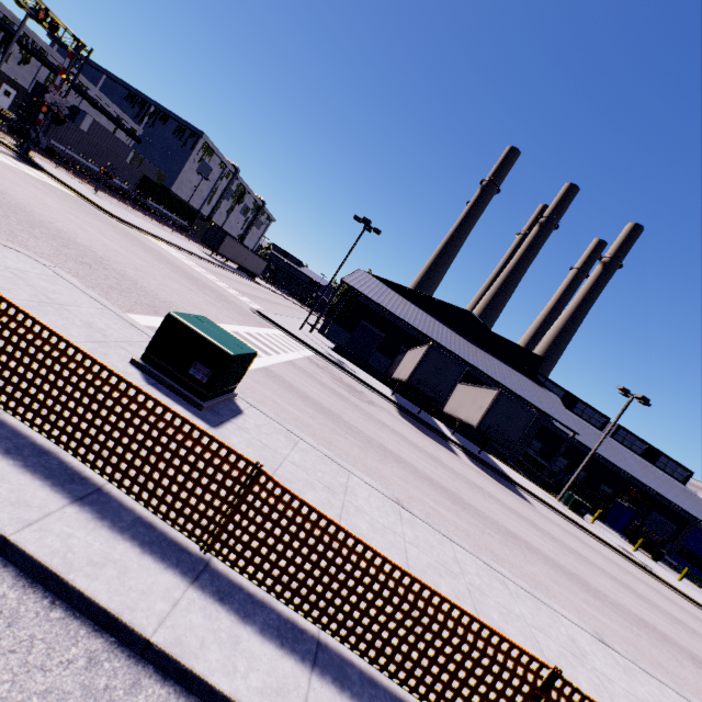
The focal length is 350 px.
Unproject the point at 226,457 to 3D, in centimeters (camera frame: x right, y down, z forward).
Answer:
(-120, 103, 338)

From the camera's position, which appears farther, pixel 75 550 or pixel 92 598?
pixel 75 550

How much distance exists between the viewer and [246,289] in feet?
119

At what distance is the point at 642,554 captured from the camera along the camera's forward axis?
2992 centimetres

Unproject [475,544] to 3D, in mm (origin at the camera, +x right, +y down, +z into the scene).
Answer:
(3104, 4826, 8750)

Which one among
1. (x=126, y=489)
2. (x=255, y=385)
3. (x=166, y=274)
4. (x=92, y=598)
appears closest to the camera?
(x=92, y=598)

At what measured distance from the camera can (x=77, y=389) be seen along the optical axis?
11.1 ft

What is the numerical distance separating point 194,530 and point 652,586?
26.0 m

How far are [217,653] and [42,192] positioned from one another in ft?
73.9

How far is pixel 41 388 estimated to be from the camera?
3.41 m

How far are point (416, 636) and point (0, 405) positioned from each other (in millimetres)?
4643

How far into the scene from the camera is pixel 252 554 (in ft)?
10.9

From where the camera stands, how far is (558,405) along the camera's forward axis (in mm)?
33438

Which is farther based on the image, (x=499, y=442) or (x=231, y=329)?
(x=499, y=442)

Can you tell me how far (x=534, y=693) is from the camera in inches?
126

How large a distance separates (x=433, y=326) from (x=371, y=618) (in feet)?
103

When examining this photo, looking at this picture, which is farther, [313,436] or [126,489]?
[313,436]

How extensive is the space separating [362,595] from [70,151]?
4665 centimetres

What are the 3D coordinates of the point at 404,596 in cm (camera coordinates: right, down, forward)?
(49, 227, 325)

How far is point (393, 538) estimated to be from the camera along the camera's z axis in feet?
19.4

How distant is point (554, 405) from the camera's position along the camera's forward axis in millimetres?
32719

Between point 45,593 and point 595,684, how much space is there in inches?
297

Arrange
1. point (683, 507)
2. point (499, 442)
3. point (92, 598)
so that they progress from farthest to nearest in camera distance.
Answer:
point (683, 507) → point (499, 442) → point (92, 598)
